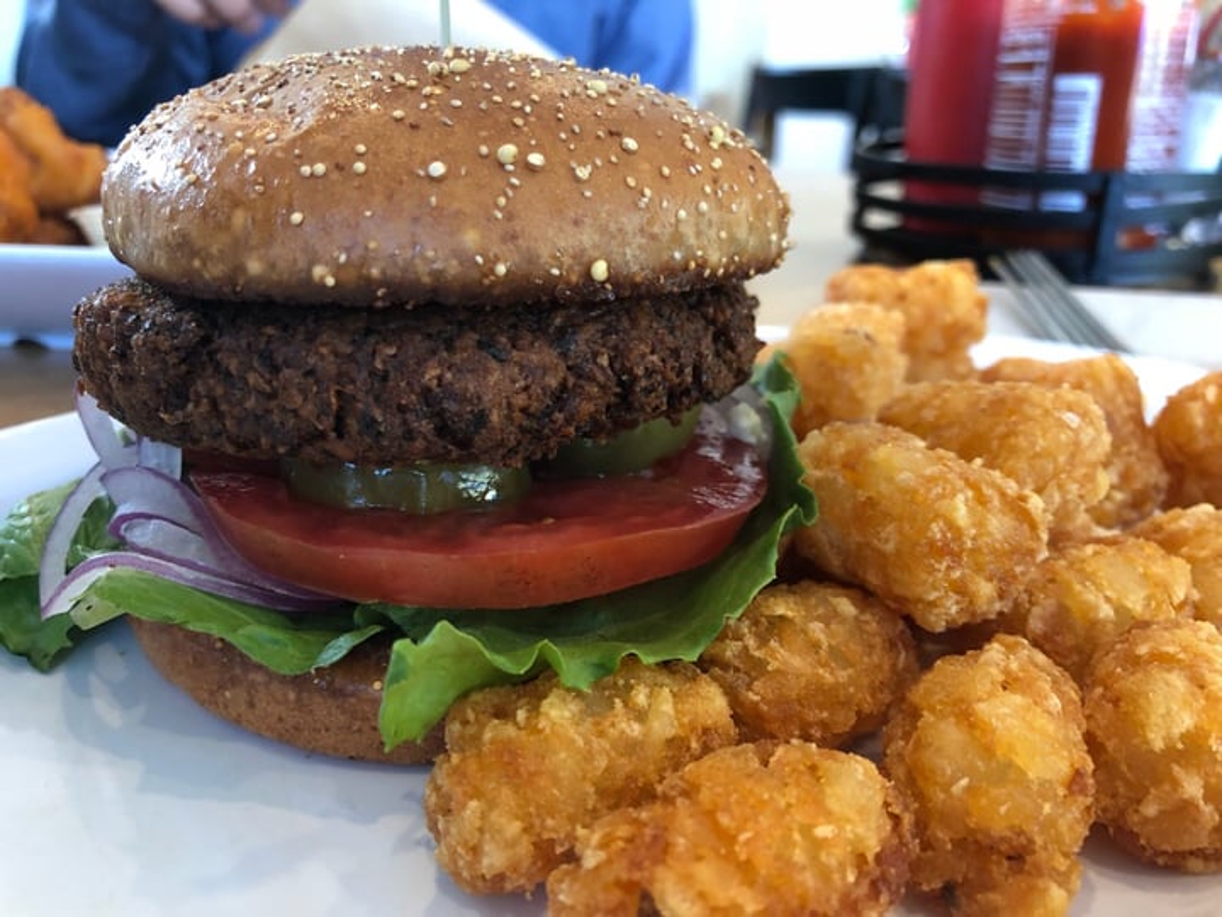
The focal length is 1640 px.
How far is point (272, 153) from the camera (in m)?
0.230
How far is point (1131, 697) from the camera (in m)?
0.224
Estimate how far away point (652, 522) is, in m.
0.249
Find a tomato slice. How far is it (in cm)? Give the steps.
Position in the image: (501, 537)
Endpoints: (236, 547), (745, 517)
Size in the image = √((745 - 236)² + (547 - 517)²) = 510 px
Physical size ≈ 7.6 cm
Distance from the camera = focal length · physical size / size in the image = 1640 · 7.6 / 510 = 24.4 cm
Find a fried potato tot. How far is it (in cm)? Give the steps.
Position in the image: (560, 766)
Endpoints: (435, 834), (713, 681)
Size in the image = √((713 - 435)² + (834 - 681)²) = 317 px
Physical size ≈ 4.3 cm
Distance from the camera = focal length · physical size / size in the image = 1640 · 4.3 / 317 = 22.2 cm
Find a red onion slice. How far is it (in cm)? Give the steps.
Position in the image: (151, 530)
Endpoints: (73, 489), (335, 605)
Size in the image = √((335 - 73)² + (605 - 489)²) = 287 px
Physical size ≈ 4.6 cm
Distance from the camera = focal length · physical size / size in the image = 1640 · 4.6 / 287 = 26.3 cm
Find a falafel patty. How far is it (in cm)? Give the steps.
Position in the image: (404, 371)
Endpoints: (84, 376), (751, 365)
Size in the image = √((751 - 84)² + (376 - 365)²) = 667 px
Physical size ≈ 9.6 cm
Distance from the camera = focal length · physical size / size in the image = 1640 · 9.6 / 667 = 23.6 cm
